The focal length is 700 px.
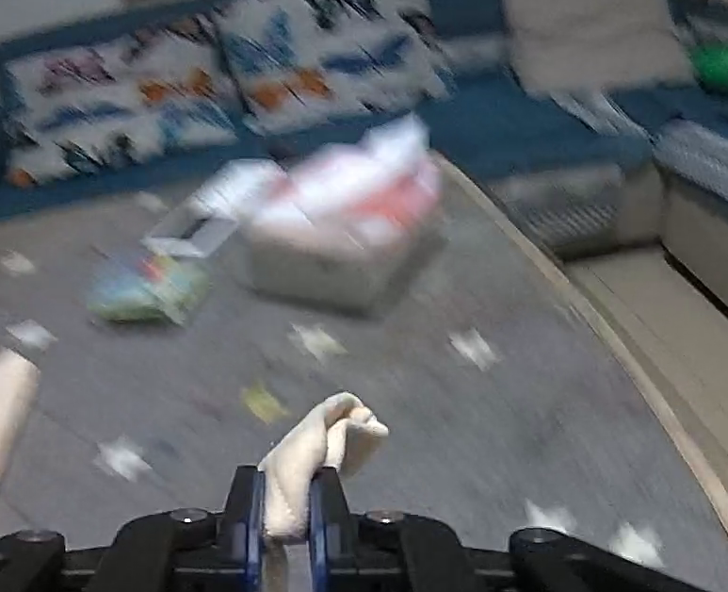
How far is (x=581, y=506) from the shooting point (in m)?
0.28

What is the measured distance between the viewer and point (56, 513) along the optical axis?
0.29 m

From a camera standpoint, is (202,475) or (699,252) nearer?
(202,475)

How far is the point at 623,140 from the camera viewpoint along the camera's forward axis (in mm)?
1629

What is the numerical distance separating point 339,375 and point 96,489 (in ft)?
0.45

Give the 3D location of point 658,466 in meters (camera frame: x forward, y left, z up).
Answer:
(0.290, -0.134, -0.075)

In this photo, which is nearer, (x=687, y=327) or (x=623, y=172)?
(x=687, y=327)

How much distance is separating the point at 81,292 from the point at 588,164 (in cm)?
140.7

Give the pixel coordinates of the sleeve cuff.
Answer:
(326, 446)

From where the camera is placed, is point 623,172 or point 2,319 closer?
point 2,319

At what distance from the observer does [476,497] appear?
286 millimetres

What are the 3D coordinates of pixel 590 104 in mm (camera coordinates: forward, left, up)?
(1846, -642, 534)

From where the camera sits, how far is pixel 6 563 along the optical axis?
0.248ft

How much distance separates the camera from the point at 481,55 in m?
2.10

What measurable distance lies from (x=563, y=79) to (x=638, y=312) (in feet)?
2.64

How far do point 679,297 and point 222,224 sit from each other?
139.0 cm

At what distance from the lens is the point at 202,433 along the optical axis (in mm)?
336

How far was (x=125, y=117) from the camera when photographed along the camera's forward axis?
5.757ft
